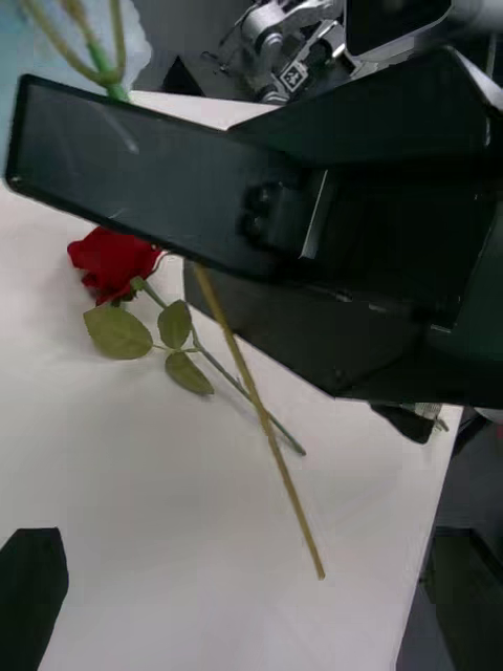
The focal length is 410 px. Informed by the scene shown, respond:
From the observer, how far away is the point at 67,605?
0.258 m

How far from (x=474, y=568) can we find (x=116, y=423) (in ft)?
0.968

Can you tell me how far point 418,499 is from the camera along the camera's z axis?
53.4 centimetres

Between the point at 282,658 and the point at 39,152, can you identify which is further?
the point at 282,658

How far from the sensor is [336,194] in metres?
0.093

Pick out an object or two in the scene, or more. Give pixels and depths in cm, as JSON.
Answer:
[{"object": "deep red artificial rose", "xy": [110, 262], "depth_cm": 35.0}]

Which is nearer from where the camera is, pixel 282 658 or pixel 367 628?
pixel 282 658

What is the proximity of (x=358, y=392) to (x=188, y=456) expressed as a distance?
0.300m

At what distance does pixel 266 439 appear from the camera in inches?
16.72

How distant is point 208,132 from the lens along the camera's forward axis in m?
0.087

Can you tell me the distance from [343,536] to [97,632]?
0.839ft

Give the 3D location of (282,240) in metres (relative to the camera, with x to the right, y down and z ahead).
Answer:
(0.008, -0.022, 0.094)

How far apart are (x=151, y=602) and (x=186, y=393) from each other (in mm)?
170

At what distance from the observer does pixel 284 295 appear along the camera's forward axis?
0.104 metres

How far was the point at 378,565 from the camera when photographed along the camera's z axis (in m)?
0.436

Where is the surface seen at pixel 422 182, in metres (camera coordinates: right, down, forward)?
(0.033, -0.029, 0.078)

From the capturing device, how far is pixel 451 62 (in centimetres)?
6.9

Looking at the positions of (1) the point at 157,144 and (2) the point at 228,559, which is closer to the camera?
(1) the point at 157,144
